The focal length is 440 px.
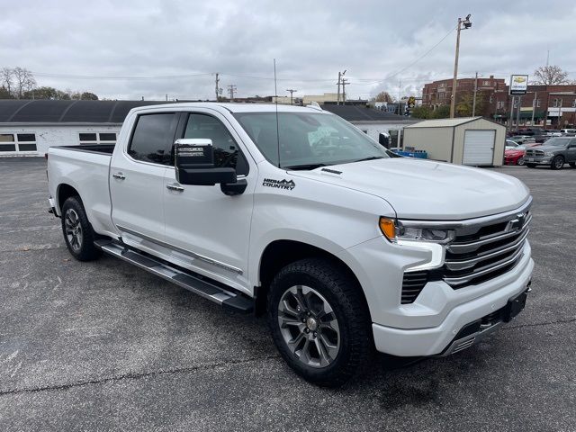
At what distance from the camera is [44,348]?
3582mm

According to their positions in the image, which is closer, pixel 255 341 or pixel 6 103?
pixel 255 341

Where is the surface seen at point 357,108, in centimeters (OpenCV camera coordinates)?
(592, -912, 3750)

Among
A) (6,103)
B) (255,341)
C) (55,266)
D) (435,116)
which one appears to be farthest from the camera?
(435,116)

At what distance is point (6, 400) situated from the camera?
291 centimetres

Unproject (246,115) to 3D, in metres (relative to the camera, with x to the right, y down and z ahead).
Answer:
(-0.35, -0.83, 3.67)

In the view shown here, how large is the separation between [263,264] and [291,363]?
2.40 feet

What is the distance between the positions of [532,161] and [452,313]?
25524mm

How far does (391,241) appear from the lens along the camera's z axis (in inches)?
96.6

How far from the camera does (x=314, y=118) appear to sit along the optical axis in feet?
13.7

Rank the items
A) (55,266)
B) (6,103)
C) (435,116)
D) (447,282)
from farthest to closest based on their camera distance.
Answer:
(435,116) → (6,103) → (55,266) → (447,282)

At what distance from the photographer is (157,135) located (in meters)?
4.30

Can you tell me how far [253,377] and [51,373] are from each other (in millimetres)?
1472

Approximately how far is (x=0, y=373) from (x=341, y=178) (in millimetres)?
2839

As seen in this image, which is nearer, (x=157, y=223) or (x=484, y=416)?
(x=484, y=416)

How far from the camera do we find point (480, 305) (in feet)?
8.65

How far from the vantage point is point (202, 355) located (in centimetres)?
349

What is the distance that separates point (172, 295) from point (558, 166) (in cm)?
2499

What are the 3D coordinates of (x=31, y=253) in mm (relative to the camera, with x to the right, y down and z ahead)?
(-3646, 530, 6273)

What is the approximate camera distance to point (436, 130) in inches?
1045

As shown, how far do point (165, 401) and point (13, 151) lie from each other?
31.0m

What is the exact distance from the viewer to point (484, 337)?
2787 mm

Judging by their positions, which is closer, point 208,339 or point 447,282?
point 447,282
